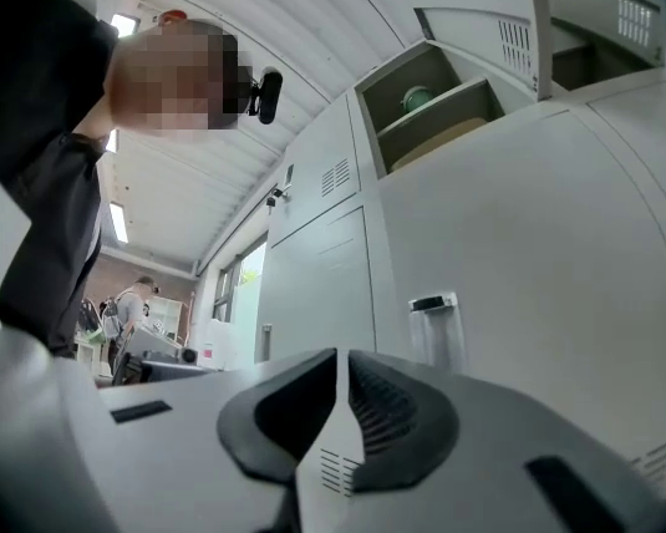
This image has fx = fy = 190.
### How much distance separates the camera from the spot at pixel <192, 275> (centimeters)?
365.7 centimeters

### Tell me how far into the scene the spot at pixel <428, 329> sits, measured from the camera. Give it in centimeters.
15.2 centimeters

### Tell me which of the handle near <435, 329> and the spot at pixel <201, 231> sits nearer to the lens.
The handle near <435, 329>

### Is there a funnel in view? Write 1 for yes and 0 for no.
0

